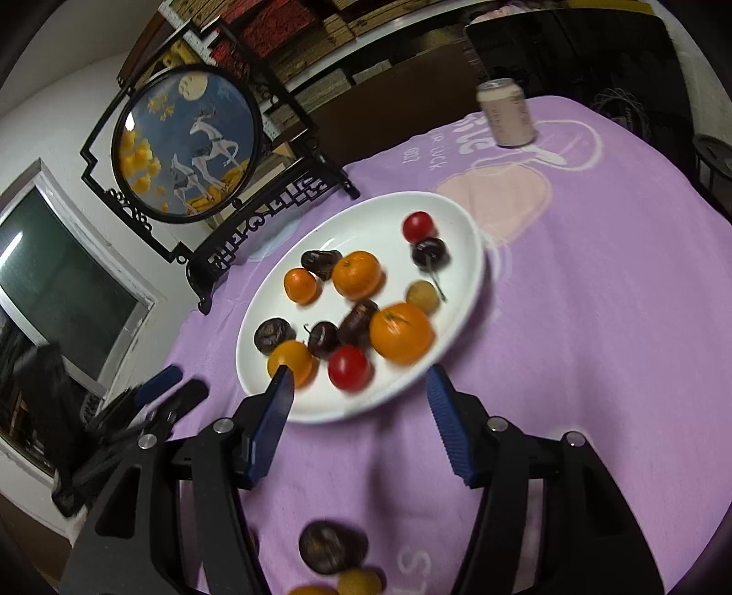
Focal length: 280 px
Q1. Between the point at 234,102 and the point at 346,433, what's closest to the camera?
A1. The point at 346,433

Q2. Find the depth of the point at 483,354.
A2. About 17.0 centimetres

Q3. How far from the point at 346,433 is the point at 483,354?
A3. About 11.1 centimetres

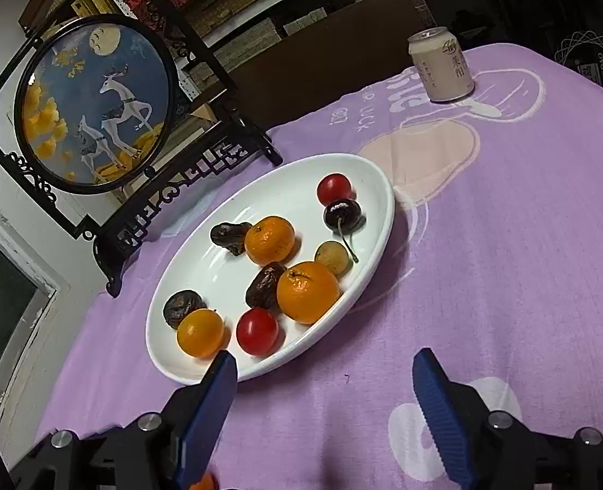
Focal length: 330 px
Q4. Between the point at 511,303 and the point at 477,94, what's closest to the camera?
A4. The point at 511,303

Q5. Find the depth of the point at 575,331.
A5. About 11.8 centimetres

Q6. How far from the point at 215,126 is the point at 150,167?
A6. About 13.0 centimetres

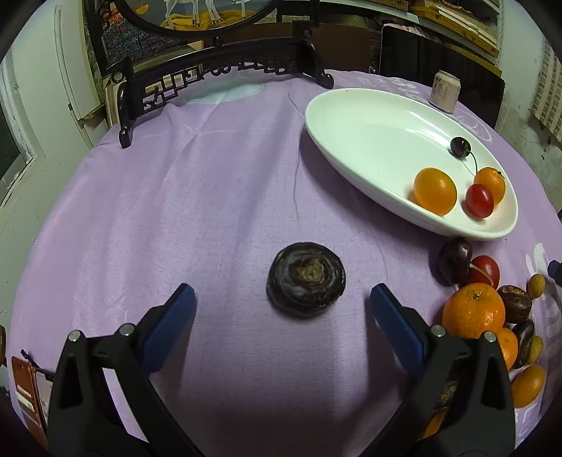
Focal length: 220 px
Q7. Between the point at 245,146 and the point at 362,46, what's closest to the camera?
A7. The point at 245,146

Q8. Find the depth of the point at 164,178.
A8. About 17.8 centimetres

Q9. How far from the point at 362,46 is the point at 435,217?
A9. About 110.3 centimetres

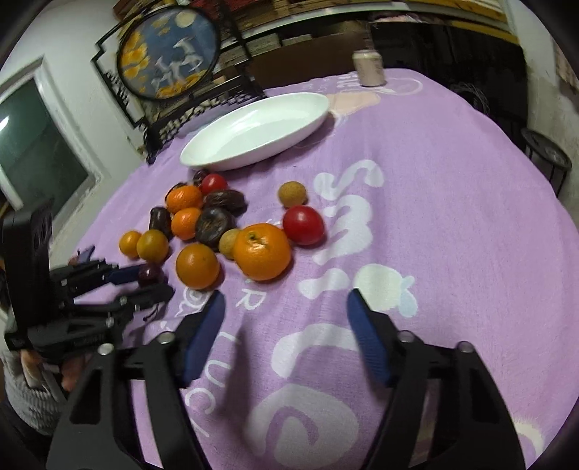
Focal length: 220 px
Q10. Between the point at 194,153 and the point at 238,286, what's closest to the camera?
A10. The point at 238,286

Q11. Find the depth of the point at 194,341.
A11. About 7.4 centimetres

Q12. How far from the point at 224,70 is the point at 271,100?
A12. About 99.2 centimetres

